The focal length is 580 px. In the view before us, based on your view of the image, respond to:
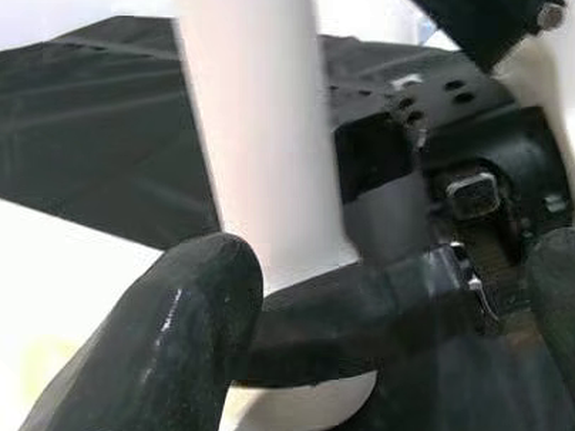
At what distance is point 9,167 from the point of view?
43.4 centimetres

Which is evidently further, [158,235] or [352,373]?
[158,235]

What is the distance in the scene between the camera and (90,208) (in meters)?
0.360

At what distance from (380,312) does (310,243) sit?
0.031 metres

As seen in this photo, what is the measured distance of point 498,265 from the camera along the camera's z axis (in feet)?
0.422

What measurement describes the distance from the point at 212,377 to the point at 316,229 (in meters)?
0.074

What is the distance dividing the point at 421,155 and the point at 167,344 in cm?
9.0

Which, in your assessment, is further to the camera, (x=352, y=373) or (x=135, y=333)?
(x=352, y=373)

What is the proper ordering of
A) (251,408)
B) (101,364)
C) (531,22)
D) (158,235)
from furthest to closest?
(158,235), (251,408), (531,22), (101,364)

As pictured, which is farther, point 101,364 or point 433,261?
point 433,261

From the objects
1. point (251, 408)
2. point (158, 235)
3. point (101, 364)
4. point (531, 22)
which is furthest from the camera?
point (158, 235)

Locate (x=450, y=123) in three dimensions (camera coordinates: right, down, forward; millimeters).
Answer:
(40, -23, 138)

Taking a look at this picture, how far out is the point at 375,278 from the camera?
0.126 m

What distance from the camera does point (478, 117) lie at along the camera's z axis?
0.136 metres

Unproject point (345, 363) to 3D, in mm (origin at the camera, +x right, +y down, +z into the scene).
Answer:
(12, 31, 122)

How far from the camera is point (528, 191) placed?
5.03 inches

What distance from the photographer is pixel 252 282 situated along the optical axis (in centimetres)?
10.0

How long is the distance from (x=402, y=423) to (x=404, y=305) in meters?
0.111

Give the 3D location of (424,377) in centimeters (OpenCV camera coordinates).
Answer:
(5.5, 6.5, 22.9)

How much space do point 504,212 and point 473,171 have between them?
0.039 ft

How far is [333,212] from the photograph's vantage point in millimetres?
149

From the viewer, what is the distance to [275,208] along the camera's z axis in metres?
0.144

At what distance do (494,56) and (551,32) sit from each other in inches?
0.54
